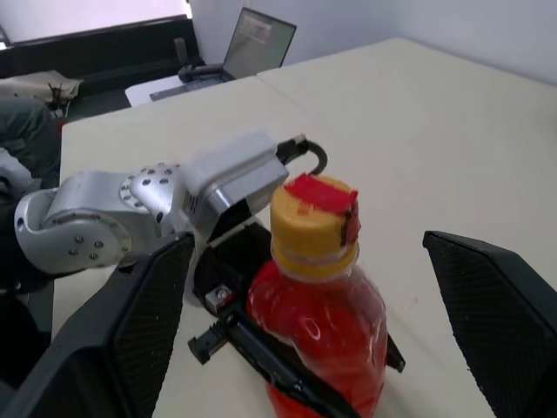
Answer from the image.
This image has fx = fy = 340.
Operator: Range to the cap at (315,213) in inches?
Robot: Around 4.0in
Operator: Of the two, point (98,263) and point (171,266), which is closest to the camera?
Robot: Point (171,266)
Operator: Can you tell how far point (349,211) is from the camera in inches?
Robot: Around 4.0in
Operator: How far from the camera would you say point (242,287) is in inches?
Robot: Around 6.5in
Operator: which of point (467,311) and point (361,377) does the camera see from farther away
Robot: Point (361,377)
Operator: How far from point (98,263) is the cap at (315,213) in inches?
Robot: Around 7.1in
Operator: Give me the depth of point (238,180). Report lengths in inches.
Robot: Around 5.5in
